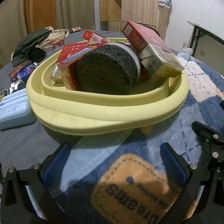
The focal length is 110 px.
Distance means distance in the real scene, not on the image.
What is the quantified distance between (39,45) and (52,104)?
40.4 centimetres

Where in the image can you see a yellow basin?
(98, 113)

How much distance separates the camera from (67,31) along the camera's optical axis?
15.70 inches

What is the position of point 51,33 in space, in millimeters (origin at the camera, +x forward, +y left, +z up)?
(306, 261, 341)

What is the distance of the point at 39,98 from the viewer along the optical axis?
0.09 metres

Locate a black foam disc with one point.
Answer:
(105, 72)

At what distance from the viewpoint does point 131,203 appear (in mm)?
72

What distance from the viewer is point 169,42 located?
4.487 ft

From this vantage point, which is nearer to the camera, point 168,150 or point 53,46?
point 168,150

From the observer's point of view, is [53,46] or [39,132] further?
[53,46]

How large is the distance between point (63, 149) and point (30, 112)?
3.23 inches

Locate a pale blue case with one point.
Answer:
[14, 110]

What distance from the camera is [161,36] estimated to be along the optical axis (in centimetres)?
128.4

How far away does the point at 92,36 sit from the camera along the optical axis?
18.1cm

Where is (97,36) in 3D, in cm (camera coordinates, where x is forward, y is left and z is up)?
(17.7, 3.0, 15.6)

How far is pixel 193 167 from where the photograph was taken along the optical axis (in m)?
0.06

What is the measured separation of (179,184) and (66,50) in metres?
0.25

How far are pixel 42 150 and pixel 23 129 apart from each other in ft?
0.19

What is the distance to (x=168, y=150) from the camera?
3.66 inches

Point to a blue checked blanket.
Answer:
(176, 129)

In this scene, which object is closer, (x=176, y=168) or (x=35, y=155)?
(x=176, y=168)

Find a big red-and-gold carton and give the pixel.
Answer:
[153, 51]
